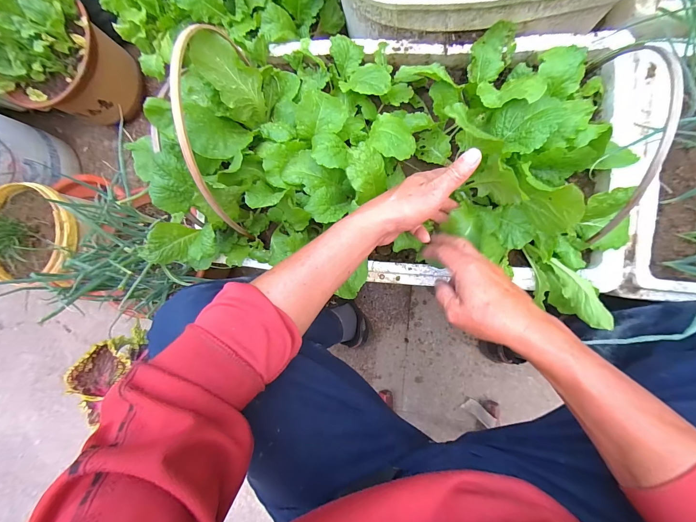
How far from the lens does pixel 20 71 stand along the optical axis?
2.185ft

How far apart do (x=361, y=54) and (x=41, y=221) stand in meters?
0.787

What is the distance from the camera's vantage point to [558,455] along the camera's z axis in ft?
1.136

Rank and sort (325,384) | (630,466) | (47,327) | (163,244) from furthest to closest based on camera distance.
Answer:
1. (47,327)
2. (163,244)
3. (325,384)
4. (630,466)

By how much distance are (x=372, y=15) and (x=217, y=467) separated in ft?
1.954

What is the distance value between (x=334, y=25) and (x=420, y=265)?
0.497 m

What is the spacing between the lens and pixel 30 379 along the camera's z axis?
3.083ft

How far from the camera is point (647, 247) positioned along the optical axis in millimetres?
425

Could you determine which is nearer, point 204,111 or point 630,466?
point 630,466

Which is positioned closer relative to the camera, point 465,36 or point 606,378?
point 606,378

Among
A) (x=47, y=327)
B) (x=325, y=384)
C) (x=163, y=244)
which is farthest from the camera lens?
(x=47, y=327)

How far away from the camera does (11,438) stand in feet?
3.069

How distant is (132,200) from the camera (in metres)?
0.621

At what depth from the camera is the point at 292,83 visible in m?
0.465

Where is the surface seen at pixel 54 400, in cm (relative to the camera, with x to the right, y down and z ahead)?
(-94.4, 44.7, 95.9)

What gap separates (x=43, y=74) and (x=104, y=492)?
3.140 feet

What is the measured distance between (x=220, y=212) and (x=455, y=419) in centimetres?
72.7

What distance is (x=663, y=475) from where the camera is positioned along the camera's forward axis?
23.0cm

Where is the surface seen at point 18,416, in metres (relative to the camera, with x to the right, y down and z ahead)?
(-1.033, 0.488, 0.938)

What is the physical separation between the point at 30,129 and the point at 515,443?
4.298ft

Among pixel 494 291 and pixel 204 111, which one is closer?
pixel 494 291

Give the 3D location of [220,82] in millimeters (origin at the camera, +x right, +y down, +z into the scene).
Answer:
(-159, -222, 370)

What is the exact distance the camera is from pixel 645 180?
0.316 m
